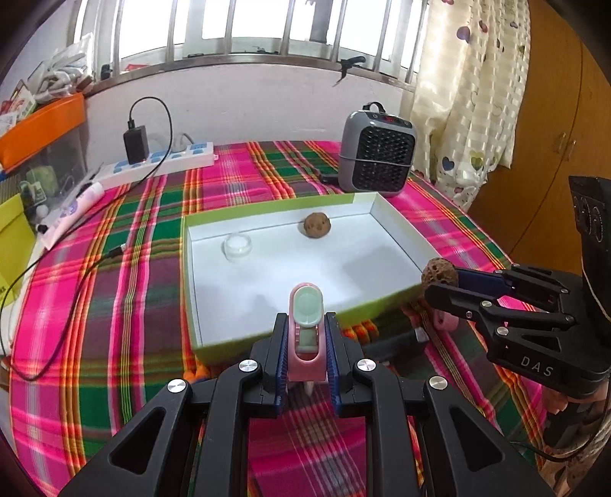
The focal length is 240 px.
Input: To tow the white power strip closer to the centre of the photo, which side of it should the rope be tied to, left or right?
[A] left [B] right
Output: B
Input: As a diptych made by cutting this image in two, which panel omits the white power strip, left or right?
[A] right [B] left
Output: A
